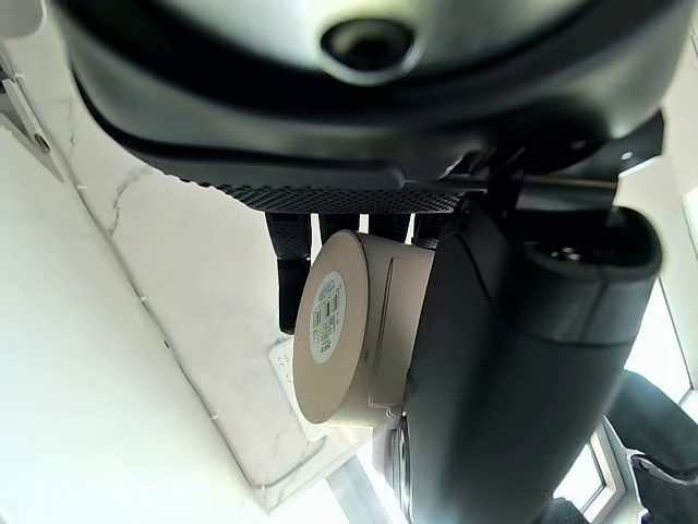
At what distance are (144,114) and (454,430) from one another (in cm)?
8.0

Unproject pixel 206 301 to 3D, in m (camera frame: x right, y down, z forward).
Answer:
(-0.304, 0.052, 0.638)

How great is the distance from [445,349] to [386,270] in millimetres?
39

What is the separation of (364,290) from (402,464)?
4.7 cm

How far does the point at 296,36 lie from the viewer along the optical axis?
45mm

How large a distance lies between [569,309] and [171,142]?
0.239ft

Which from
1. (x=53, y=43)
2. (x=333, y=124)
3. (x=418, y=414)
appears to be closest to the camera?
(x=333, y=124)

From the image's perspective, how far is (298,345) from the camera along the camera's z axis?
5.23 inches

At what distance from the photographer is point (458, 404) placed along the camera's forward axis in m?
0.07

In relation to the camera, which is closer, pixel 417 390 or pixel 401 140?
pixel 401 140

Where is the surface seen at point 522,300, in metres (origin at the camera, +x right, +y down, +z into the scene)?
(0.024, 0.004, 0.051)

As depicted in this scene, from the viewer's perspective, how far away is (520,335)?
2.09 inches

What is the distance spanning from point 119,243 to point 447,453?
2.263 ft

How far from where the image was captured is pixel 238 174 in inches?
2.64

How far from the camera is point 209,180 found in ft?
0.23

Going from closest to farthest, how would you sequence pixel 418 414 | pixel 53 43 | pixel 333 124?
pixel 333 124, pixel 418 414, pixel 53 43

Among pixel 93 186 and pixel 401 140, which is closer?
pixel 401 140

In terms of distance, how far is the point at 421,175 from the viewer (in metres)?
0.06

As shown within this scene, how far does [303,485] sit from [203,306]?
1.412ft

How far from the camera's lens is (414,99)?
0.165 feet

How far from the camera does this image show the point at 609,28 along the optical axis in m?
0.04

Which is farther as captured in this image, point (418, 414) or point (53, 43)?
point (53, 43)

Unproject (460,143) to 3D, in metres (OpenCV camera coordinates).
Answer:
(0.016, -0.022, 0.056)
